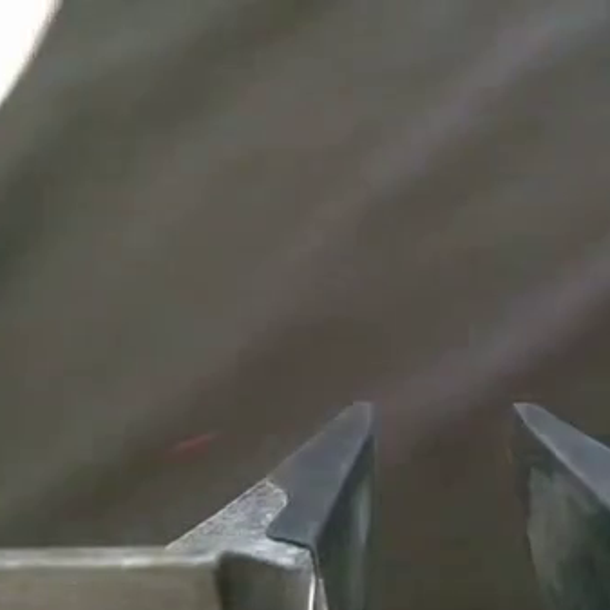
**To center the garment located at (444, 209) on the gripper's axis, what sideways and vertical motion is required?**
0.3 in to the right, 1.1 in up.

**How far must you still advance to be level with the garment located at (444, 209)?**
Roughly 3.6 in.

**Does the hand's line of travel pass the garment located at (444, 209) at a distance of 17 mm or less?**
Nope

